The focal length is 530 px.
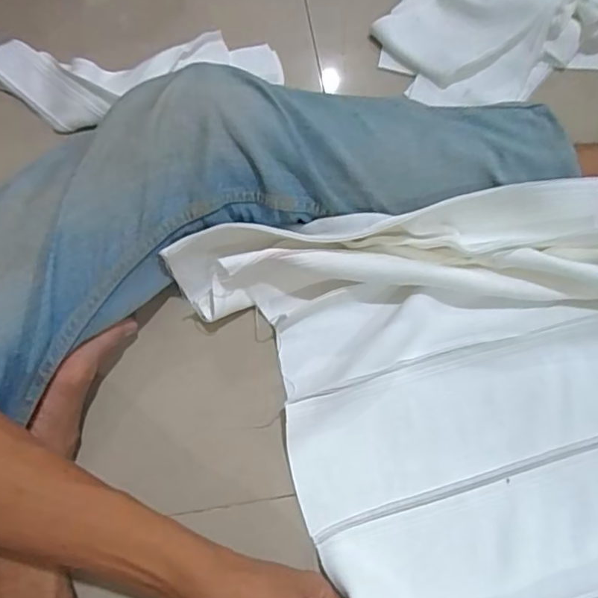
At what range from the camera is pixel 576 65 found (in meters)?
0.618

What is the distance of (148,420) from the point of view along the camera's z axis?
1.485 ft

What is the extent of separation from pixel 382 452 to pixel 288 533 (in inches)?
3.93

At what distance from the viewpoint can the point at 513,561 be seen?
1.281ft

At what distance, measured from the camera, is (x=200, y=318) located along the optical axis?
0.486m

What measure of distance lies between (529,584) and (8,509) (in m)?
0.362

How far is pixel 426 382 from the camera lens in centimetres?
45.1

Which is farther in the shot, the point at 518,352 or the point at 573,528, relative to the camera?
the point at 518,352

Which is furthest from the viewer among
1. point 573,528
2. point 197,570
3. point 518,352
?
point 518,352

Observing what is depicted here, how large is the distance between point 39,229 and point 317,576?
0.322 metres

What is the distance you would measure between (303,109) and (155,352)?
24.6cm

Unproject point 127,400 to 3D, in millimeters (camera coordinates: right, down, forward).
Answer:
(-146, 89, 460)

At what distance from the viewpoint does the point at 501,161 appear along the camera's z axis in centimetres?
47.4

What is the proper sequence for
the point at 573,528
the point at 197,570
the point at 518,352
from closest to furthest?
the point at 197,570 < the point at 573,528 < the point at 518,352

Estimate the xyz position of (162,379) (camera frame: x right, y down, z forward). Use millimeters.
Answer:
(-118, 71, 469)

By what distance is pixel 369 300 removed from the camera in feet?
1.573

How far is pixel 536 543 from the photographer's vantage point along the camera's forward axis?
15.58 inches

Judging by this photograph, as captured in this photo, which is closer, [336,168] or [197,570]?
[197,570]

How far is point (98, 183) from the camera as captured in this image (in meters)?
0.421

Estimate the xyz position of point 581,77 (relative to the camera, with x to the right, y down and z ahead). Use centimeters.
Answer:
(32.9, -25.4, 61.6)

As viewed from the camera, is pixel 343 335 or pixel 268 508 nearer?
pixel 268 508

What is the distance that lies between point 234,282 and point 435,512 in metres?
0.252

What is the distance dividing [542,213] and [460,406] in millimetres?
190
